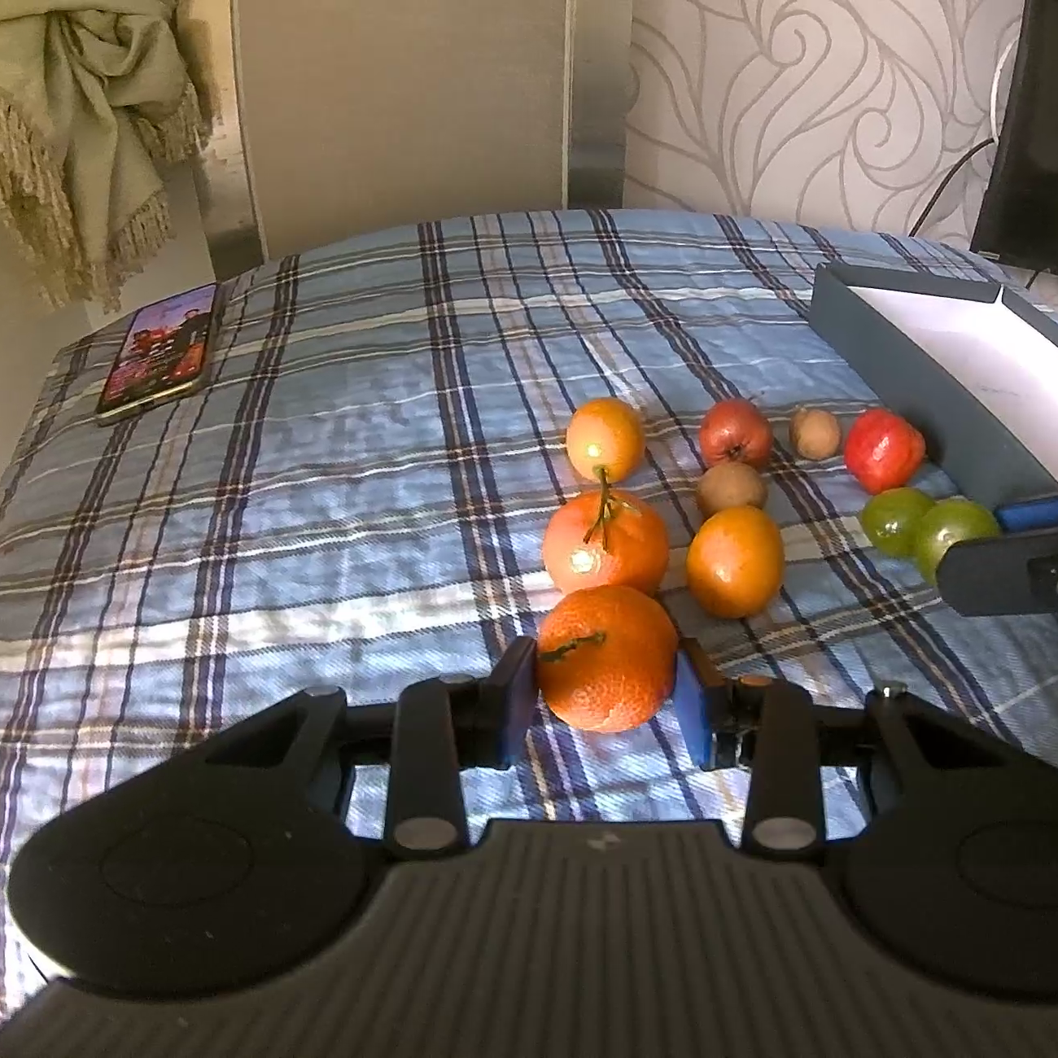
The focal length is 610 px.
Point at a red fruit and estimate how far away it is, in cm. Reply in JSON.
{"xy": [885, 449], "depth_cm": 22.5}
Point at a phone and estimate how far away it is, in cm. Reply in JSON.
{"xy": [162, 358], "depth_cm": 29.7}
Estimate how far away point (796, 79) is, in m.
0.500
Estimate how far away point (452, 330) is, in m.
0.326
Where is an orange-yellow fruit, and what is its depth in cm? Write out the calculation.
Location: (736, 553)
Opposite edges: (734, 507), (734, 617)
Size in the image = 617 − 507 = 110 px
Actual size ≈ 3.4 cm
Distance = focal length × actual size ÷ size in the image = 610 × 3.4 ÷ 110 = 18.9 cm
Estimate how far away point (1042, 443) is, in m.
0.275
